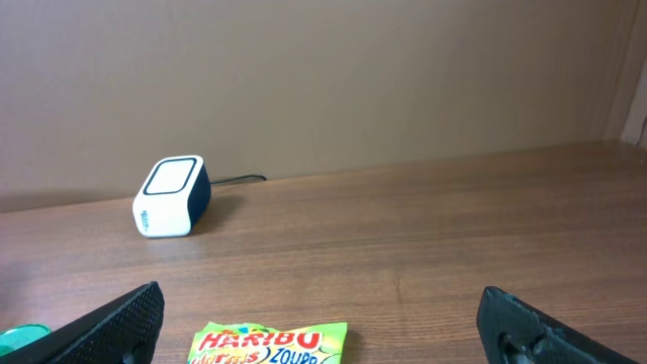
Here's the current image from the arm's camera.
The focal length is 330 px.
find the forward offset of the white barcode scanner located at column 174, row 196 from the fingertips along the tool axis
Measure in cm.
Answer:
approximately 35.5 cm
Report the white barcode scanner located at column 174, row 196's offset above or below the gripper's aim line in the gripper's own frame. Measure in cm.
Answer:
15.0 cm down
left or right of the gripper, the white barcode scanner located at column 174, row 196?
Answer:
left
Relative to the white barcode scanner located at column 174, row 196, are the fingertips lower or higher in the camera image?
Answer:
lower
